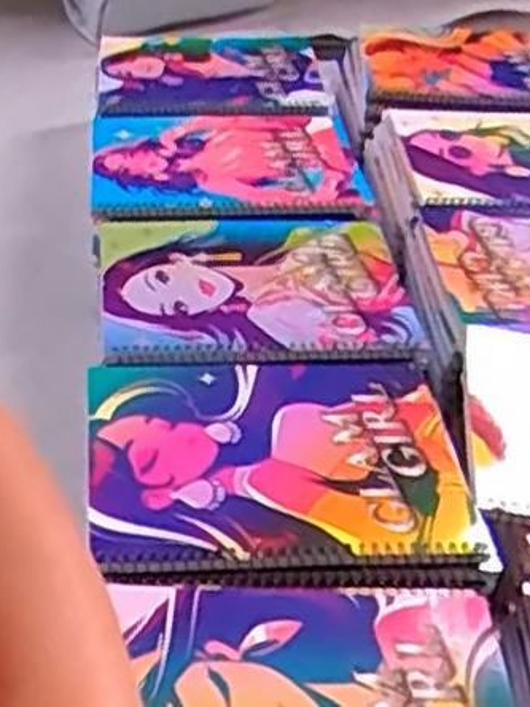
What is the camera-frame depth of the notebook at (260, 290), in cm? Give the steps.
Edge pixels: (100, 290), (405, 290)
True size parallel to the image plane ≈ 20.3 cm
Size in the image = 405 - 100 = 305 px
Focal length ≈ 1020 px
Distance = focal length × true size / size in the image = 1020 × 20.3 / 305 = 67.9 cm
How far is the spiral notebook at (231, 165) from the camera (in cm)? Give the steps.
Edge pixels: (92, 167), (360, 164)
True size parallel to the image plane ≈ 21.2 cm
Size in the image = √((360 - 92)² + (167 - 164)²) = 268 px
Distance = focal length × true size / size in the image = 1020 × 21.2 / 268 = 80.7 cm
